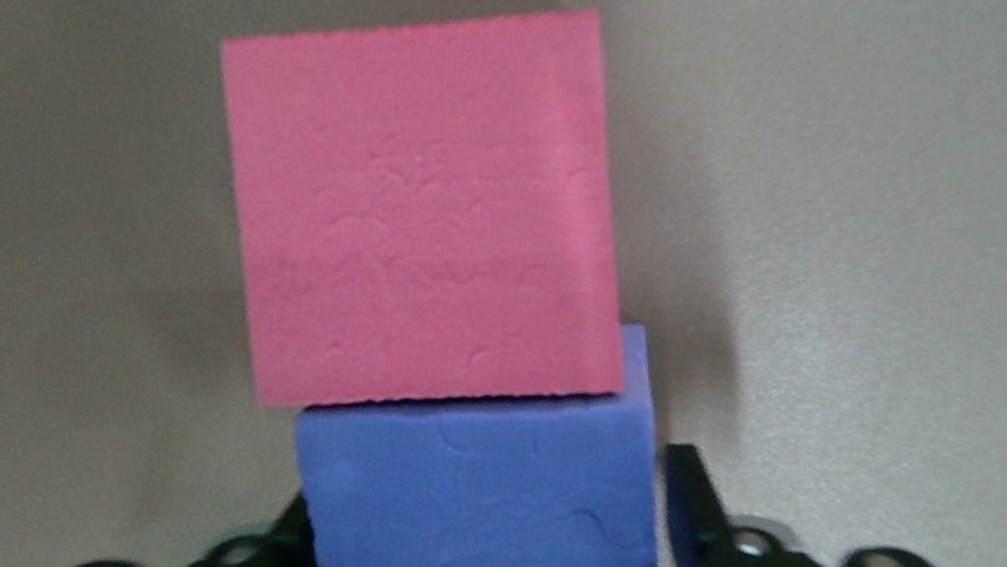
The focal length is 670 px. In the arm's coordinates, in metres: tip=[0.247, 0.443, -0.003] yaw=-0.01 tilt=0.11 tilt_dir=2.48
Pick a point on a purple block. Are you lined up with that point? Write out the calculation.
Purple block: at (479, 515)
Going straight down, the gripper lands at: (514, 467)
Gap right in the image ≈ 0.001 m
Gap up in the image ≈ 0.013 m, after correcting for the viewing angle (in raw pixels, the point is below the landing spot)
Image right, in the arm's axes = (cos(yaw), sin(yaw)) = (cos(-0.01), sin(-0.01)) = (1.000, -0.010)
Image up, in the arm's axes = (-sin(yaw), cos(yaw)) = (0.010, 1.000)
Move = gap right × image right + gap up × image up = 0.001 × (1.000, -0.010) + 0.013 × (0.010, 1.000) = (0.001, 0.013) m
Goal = tip + move = (0.247, 0.443) + (0.001, 0.013) = (0.248, 0.456) m
Distance to move = √(0.001² + 0.013²) = 0.013 m
Lined up (within 0.02 m)? 0.013 < 0.02, so yes
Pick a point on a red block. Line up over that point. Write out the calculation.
Red block: at (427, 202)
Going straight down, the gripper lands at: (514, 467)
Gap right in the image ≈ -0.006 m
Gap up in the image ≈ 0.066 m
Image right, in the arm's axes = (cos(yaw), sin(yaw)) = (cos(-0.01), sin(-0.01)) = (1.000, -0.010)
Image up, in the arm's axes = (-sin(yaw), cos(yaw)) = (0.010, 1.000)
Move = gap right × image right + gap up × image up = -0.006 × (1.000, -0.010) + 0.066 × (0.010, 1.000) = (-0.005, 0.066) m
Goal = tip + move = (0.247, 0.443) + (-0.005, 0.066) = (0.242, 0.509) m
Distance to move = √((-0.005)² + 0.066²) = 0.066 m
Lined up before the move (within 0.02 m)? 0.066 ≥ 0.02, so no
